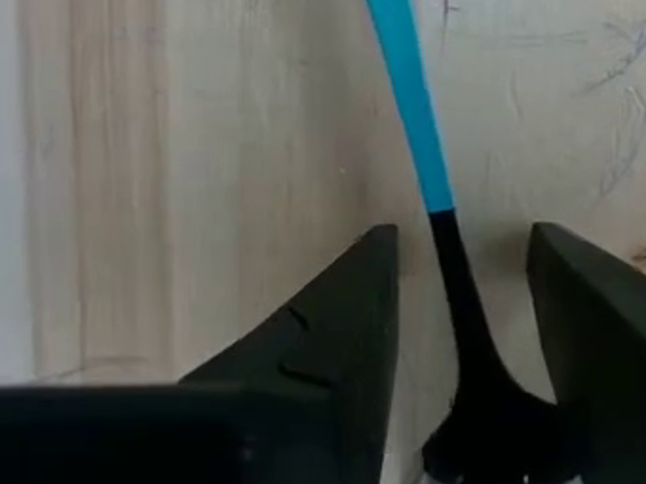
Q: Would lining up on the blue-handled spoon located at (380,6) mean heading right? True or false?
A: False.
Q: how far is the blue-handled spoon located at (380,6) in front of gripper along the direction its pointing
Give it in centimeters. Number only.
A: 0.6
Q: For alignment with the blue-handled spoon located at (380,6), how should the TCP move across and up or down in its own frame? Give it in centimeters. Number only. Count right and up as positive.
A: [-1.6, 4.4]
